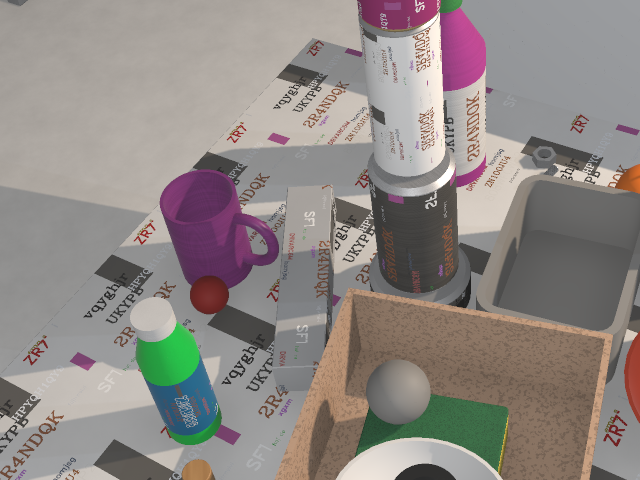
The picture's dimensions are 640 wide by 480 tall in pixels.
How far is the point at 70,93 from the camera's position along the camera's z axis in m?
2.145

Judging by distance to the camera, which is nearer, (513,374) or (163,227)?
(513,374)

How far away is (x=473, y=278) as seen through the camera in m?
0.863

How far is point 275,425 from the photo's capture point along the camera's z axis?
0.789 metres

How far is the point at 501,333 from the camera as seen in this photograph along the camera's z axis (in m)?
0.750

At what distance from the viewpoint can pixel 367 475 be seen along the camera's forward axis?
0.690 m

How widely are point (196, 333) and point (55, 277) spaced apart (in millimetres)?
1001

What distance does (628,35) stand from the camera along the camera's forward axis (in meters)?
1.133

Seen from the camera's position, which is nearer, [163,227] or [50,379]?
[50,379]

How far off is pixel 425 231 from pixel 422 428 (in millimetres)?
147

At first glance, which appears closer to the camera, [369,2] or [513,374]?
[369,2]

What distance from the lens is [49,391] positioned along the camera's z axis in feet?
2.750

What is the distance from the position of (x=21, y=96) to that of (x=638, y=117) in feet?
4.636

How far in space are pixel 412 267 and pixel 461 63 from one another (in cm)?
18.3

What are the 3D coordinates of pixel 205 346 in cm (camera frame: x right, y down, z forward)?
(-9.8, 9.1, 85.0)

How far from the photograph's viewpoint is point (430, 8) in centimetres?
62.2

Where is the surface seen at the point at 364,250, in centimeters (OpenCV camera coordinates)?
(4.0, 0.9, 90.0)
